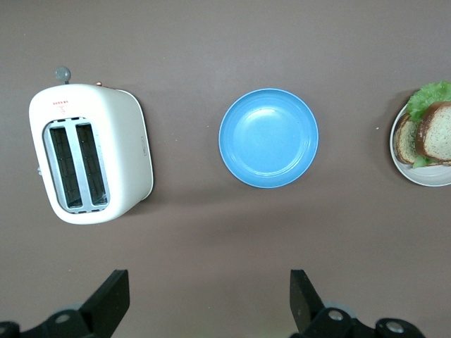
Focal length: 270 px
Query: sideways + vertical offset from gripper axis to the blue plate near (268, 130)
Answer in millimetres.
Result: The in-plane displacement from the gripper axis to the blue plate near (268, 130) amounts to 93 millimetres right and 111 millimetres up.
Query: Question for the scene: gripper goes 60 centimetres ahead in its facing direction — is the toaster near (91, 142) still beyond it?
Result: No.
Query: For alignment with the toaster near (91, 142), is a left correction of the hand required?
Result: Yes.
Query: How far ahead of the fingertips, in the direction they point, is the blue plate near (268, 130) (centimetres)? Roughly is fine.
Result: Projected onto the approach axis, the distance from the fingertips to the blue plate near (268, 130) comes to 41 centimetres.
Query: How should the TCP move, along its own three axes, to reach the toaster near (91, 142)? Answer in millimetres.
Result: The hand-frame displacement from the fingertips to the toaster near (91, 142) is 209 millimetres left, 85 millimetres up and 282 millimetres forward.
